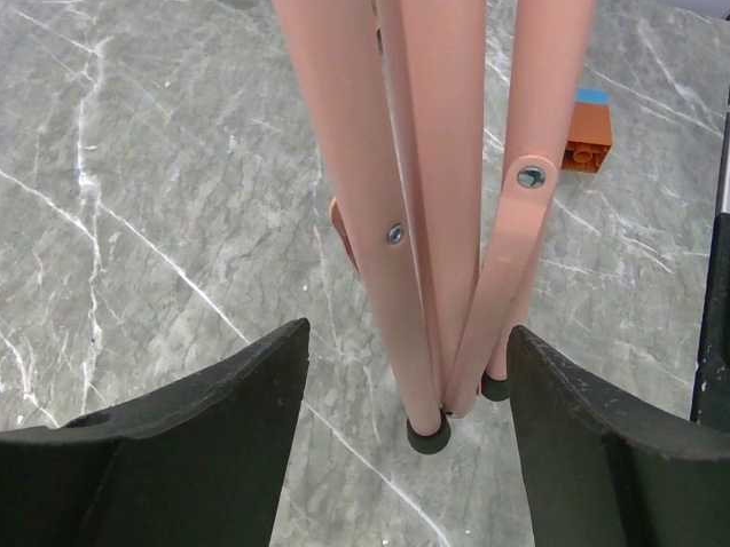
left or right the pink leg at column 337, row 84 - left
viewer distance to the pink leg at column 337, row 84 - 0.094 metres
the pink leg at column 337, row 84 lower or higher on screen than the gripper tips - higher
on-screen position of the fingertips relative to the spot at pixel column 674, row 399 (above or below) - above
